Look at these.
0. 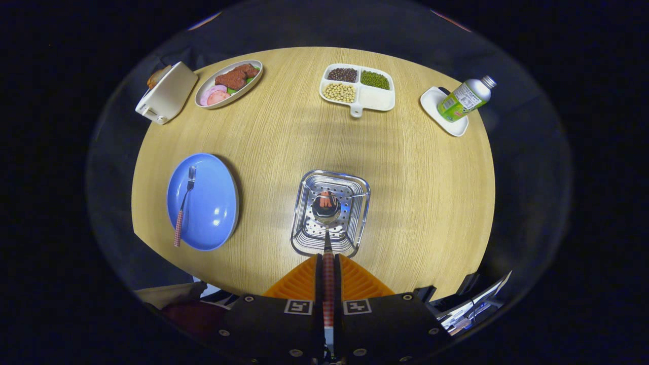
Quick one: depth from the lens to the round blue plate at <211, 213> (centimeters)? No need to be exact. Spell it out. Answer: Twenty-five centimetres
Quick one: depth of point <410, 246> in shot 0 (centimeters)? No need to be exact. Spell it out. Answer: Twenty-four centimetres
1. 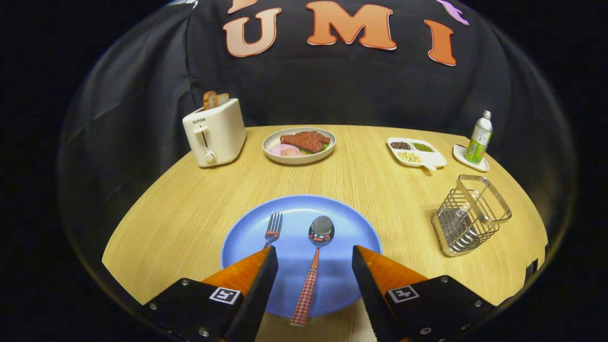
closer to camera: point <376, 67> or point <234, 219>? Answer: Point <234, 219>
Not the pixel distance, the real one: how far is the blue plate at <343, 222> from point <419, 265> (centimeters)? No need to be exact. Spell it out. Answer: Thirteen centimetres
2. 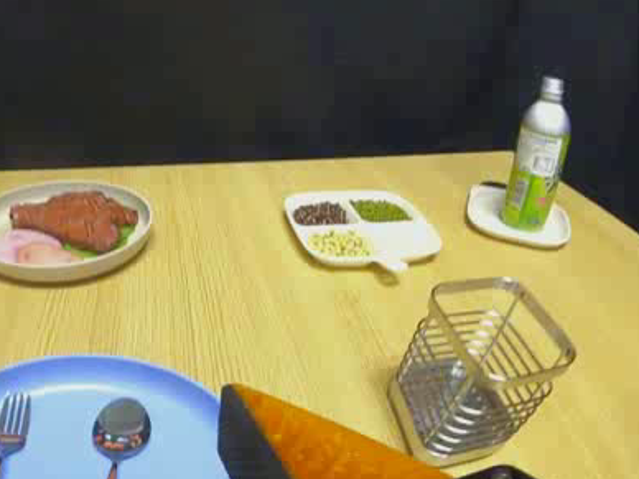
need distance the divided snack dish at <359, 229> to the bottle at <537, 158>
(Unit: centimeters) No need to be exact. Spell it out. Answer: Twenty-two centimetres
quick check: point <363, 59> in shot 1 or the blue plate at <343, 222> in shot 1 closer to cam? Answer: The blue plate at <343, 222> in shot 1
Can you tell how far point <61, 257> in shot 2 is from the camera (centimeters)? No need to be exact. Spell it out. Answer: Forty-six centimetres
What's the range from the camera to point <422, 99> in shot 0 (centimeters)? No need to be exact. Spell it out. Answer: Twenty-six centimetres
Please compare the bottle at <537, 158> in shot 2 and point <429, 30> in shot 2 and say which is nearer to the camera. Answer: The bottle at <537, 158> in shot 2
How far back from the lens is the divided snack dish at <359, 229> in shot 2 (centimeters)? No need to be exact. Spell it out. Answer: Fifty-six centimetres
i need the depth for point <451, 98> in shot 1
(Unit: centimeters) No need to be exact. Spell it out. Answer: Fifty-one centimetres
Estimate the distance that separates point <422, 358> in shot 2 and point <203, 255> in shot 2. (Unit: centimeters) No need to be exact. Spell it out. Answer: Twenty-seven centimetres
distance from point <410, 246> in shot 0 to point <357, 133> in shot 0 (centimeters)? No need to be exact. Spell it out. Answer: Twenty-four centimetres
